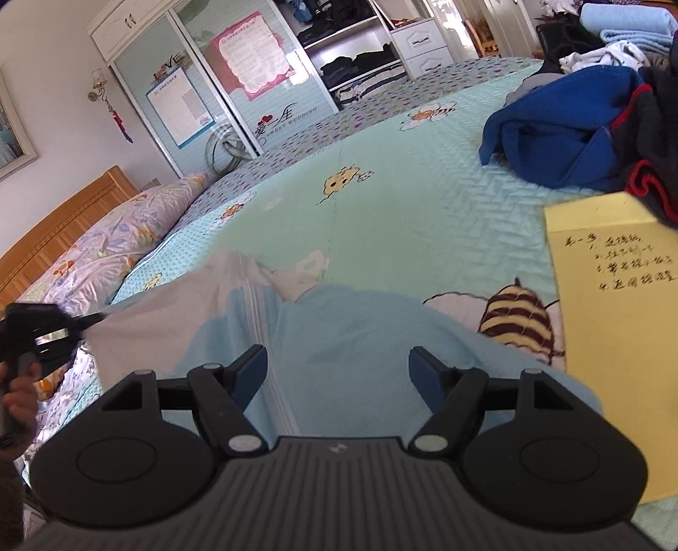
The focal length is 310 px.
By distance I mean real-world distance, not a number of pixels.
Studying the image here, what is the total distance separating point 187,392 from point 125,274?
1.16 meters

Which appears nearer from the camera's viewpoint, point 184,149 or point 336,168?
point 336,168

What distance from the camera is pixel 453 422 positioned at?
62 mm

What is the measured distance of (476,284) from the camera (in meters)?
0.23

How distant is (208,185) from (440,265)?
1762 mm

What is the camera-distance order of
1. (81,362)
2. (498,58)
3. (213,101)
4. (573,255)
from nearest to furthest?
1. (573,255)
2. (81,362)
3. (498,58)
4. (213,101)

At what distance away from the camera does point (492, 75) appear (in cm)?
77.5

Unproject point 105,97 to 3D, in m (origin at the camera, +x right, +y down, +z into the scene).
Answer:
(-1.909, -1.444, 1.732)

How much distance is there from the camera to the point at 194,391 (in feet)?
0.24

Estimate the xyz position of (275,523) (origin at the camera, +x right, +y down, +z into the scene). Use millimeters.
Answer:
(-10, 38, 36)

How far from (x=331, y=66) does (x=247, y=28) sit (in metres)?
0.76

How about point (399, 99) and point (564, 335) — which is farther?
point (399, 99)

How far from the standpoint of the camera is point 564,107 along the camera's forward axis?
0.732 feet

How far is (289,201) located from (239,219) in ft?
0.58

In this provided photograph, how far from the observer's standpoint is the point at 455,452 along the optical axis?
5.5 centimetres

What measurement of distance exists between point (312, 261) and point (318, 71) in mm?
2371

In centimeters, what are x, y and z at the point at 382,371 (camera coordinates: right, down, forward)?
(2.6, 5.8, 18.3)

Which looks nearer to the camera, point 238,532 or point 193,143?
point 238,532

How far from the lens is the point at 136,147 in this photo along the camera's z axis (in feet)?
6.69

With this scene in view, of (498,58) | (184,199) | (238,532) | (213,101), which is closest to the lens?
(238,532)

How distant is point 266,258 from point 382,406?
0.34 m

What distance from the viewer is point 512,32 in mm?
1920

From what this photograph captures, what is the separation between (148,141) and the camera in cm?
220.2
